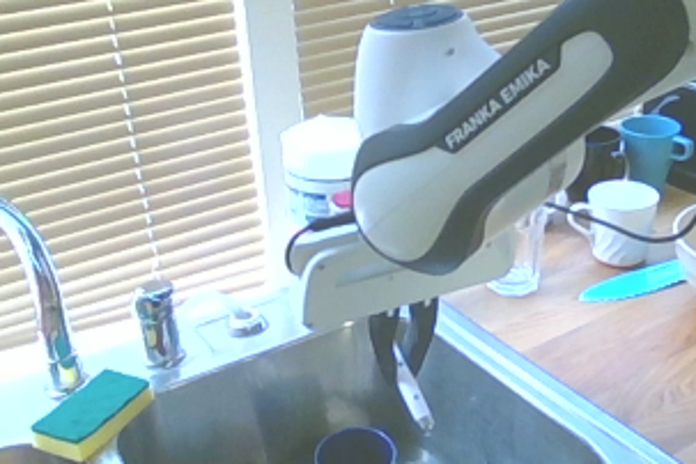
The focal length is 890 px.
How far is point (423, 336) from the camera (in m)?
0.80
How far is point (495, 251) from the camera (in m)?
0.77
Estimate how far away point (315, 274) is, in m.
0.70
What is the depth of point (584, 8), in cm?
44.0
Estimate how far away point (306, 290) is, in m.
0.71
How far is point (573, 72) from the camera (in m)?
0.45
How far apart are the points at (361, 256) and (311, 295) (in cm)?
5.1
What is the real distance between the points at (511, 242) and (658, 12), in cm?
36.8
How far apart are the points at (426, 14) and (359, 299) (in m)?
0.24
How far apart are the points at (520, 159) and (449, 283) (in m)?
0.29
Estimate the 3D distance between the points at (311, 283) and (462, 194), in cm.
22.4
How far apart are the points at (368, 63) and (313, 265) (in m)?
0.17
